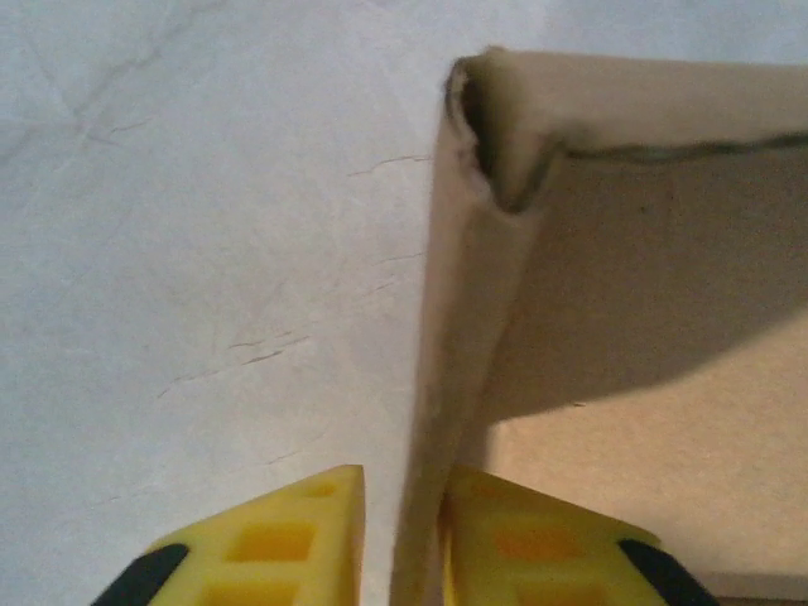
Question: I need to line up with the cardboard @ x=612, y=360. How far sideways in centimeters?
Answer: 5.9 cm right

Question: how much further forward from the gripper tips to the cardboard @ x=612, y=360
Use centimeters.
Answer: ~4.7 cm

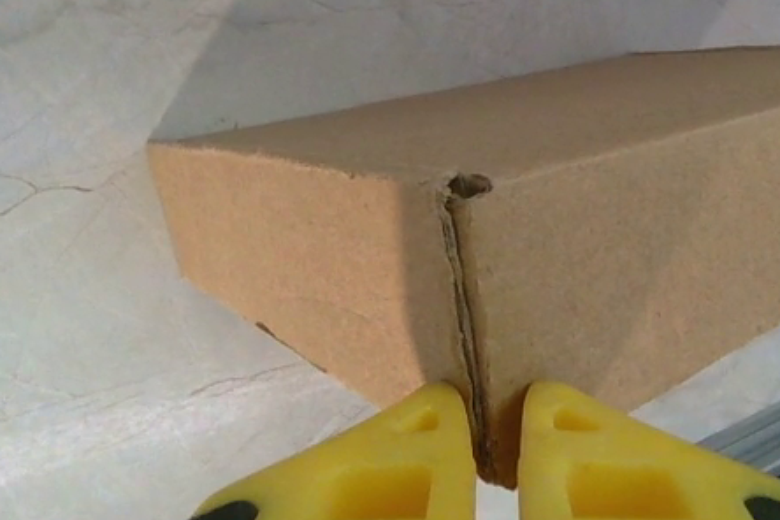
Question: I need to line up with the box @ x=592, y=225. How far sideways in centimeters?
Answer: 1.4 cm right

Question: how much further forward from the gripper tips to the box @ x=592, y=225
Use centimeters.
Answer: ~1.6 cm

